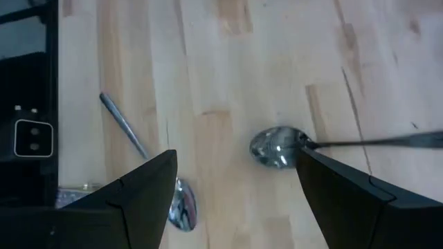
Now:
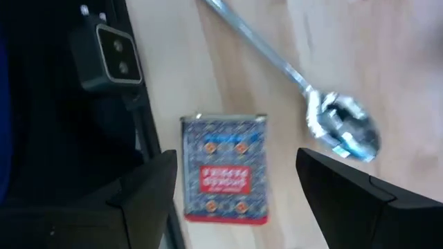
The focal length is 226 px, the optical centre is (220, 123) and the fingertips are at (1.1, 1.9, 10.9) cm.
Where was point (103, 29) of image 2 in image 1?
[24, 121]
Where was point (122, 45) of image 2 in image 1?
[38, 131]
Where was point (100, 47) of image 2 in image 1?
[16, 133]
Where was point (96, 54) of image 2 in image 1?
[12, 138]
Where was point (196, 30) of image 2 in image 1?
[98, 125]
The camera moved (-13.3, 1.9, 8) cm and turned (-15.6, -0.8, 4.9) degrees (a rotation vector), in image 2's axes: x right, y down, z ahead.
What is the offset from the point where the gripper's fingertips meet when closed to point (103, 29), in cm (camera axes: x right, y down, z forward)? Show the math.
Match in image 1: (24, 121)
Lens distortion: small
With the camera's turn undone = (24, 121) rotated by (15.6, 0.8, -4.9) degrees = (22, 76)
Shift in x = 22 - 103 = -81 px
Pixels from centre = 22 - 220 = -198 px
Depth = (focal length * move right - pixels from centre * move ahead) / shift = (226 * (-13.3) - (-198) * 8) / (-81) = (-3005.8 - (-1584)) / (-81) = -1421.8 / (-81) = 17.6 cm
Right of the camera = (x - centre x) * depth / focal length = (103 - 220) * 17.6 / 226 = -9.1 cm
Down from the camera = (y - centre y) * depth / focal length = (29 - 123) * 17.6 / 226 = -7.3 cm
Offset = (right, down, depth) - fingertips = (-9.1, -7.3, 17.6) - (1.1, 1.9, 10.9) = (-10.2, -9.2, 6.7) cm
Between the fingers? no
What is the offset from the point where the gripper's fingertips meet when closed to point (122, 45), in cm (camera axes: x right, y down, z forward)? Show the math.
Match in image 1: (38, 131)
Lens distortion: small
With the camera's turn undone = (38, 131) rotated by (15.6, 0.8, -4.9) degrees = (39, 85)
Shift in x = 39 - 122 = -83 px
Pixels from centre = 39 - 220 = -181 px
Depth = (focal length * move right - pixels from centre * move ahead) / shift = (226 * (-13.3) - (-181) * 8) / (-83) = (-3005.8 - (-1448)) / (-83) = -1557.8 / (-83) = 18.8 cm
Right of the camera = (x - centre x) * depth / focal length = (122 - 220) * 18.8 / 226 = -8.2 cm
Down from the camera = (y - centre y) * depth / focal length = (45 - 123) * 18.8 / 226 = -6.5 cm
Offset = (right, down, depth) - fingertips = (-8.2, -6.5, 18.8) - (1.1, 1.9, 10.9) = (-9.3, -8.4, 7.9) cm
Between the fingers? no
